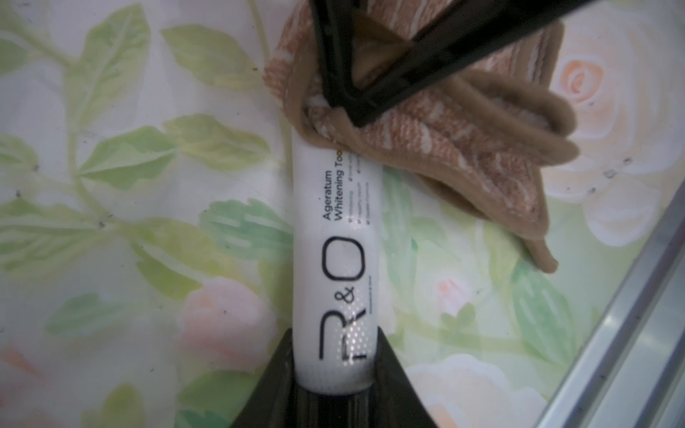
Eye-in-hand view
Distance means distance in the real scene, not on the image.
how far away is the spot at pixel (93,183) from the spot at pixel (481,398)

About 0.181 m, straight-line.

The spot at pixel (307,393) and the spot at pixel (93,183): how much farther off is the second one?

Approximately 0.023 m.

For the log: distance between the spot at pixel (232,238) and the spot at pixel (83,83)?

roughly 0.087 m

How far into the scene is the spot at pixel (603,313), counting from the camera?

I'd estimate 0.116 m.

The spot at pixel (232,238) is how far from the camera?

Somewhere near 0.097 m.

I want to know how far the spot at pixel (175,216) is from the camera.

0.096 m or so.

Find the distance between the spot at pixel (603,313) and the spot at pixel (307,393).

About 0.145 m apart.

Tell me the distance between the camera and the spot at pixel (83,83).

Approximately 0.099 m.

